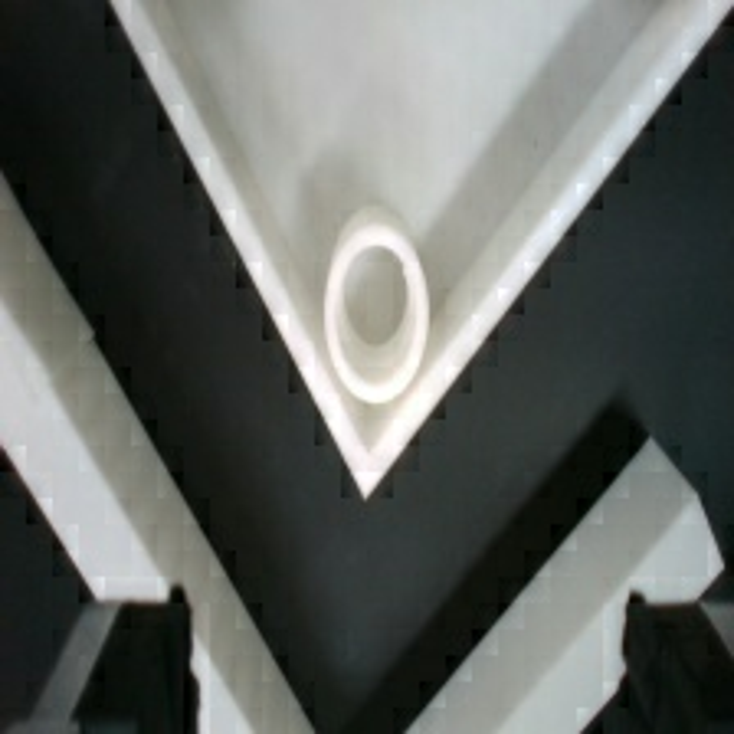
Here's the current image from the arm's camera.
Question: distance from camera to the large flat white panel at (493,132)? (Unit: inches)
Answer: 7 inches.

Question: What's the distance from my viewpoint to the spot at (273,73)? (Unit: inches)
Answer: 7 inches.

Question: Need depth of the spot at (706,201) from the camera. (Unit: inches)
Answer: 7 inches.

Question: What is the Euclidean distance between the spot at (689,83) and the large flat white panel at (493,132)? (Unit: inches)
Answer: 3 inches.

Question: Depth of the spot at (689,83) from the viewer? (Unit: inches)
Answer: 7 inches.

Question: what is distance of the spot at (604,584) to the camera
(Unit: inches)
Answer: 7 inches.

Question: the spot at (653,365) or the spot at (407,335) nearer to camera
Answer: The spot at (407,335).

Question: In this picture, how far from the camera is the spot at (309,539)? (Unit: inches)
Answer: 8 inches.

